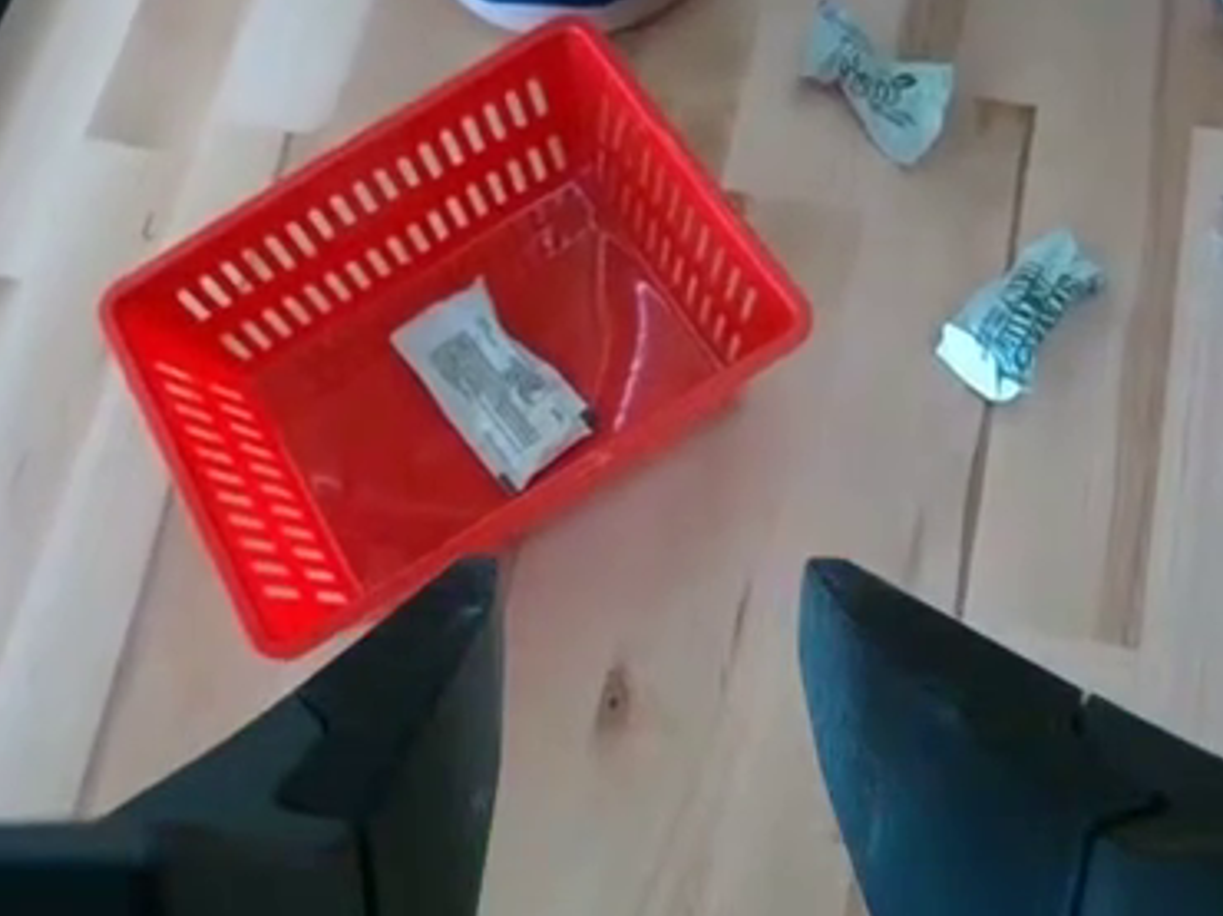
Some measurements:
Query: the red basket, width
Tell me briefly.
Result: Width-wise, the red basket comes in at 15.1 centimeters.
